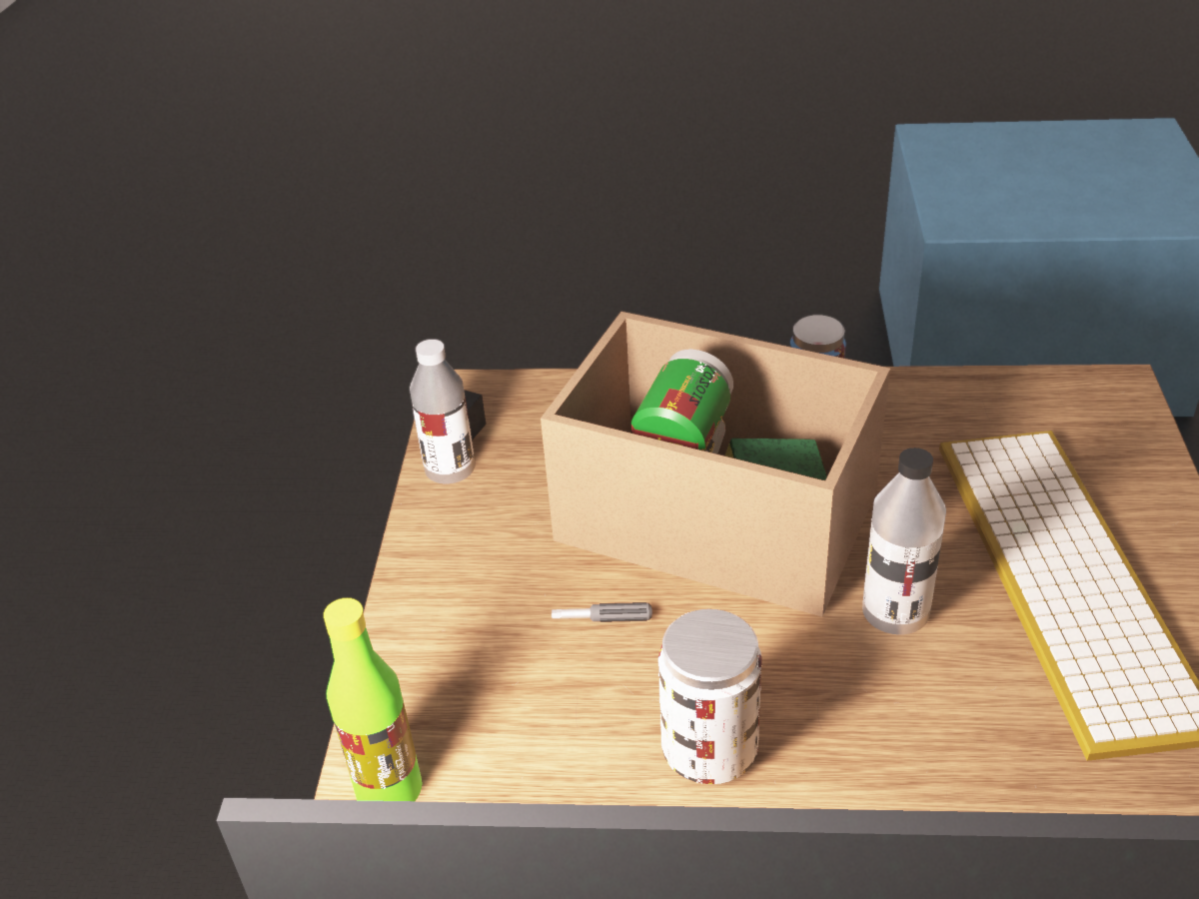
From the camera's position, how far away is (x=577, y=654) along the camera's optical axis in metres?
1.294

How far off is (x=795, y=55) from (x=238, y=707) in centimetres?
276.5

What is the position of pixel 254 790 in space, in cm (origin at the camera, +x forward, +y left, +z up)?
(207.0, 54.3, -53.7)

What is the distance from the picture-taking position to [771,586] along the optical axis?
131.9 cm

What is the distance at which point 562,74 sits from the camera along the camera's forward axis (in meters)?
4.044

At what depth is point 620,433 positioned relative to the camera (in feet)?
4.216

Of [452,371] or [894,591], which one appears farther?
[452,371]

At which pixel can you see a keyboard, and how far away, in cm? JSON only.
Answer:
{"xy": [1077, 597], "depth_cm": 129.3}

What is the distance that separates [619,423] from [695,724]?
468 millimetres

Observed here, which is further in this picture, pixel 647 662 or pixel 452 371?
pixel 452 371

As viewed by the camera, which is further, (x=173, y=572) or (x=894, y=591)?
(x=173, y=572)

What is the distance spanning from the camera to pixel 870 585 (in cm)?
127.7

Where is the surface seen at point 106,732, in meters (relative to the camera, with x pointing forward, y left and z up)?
(2.174, 0.815, -0.468)

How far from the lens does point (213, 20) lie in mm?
4529

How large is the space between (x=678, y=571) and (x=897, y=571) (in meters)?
0.235

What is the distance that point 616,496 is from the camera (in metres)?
1.333

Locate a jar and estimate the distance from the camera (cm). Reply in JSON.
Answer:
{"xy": [709, 695], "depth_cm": 108.7}

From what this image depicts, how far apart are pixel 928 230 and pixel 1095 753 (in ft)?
4.798

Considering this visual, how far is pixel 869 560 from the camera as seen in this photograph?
49.83 inches
